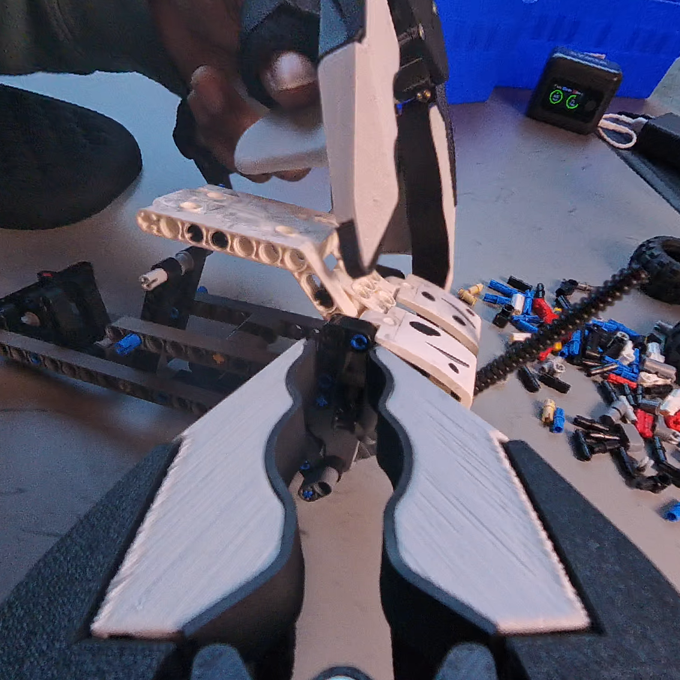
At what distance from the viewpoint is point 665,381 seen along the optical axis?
0.887 feet

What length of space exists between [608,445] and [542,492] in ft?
0.584

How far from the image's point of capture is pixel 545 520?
75 millimetres

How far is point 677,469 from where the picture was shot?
224 millimetres

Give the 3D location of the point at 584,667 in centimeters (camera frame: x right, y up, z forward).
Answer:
(3.0, -4.0, 5.4)

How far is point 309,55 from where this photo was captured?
0.577ft

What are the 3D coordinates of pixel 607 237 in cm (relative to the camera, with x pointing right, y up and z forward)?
(21.2, 7.7, 39.1)

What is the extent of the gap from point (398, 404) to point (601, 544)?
1.87 inches

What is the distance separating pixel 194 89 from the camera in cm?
21.9

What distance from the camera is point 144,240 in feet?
0.954

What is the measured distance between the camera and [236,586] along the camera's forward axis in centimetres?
6.4

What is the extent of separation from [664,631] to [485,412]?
7.17 inches

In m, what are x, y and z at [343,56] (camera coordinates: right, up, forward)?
(0.001, 0.079, 0.149)

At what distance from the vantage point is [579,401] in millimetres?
254

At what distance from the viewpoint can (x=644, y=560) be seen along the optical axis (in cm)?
6.8
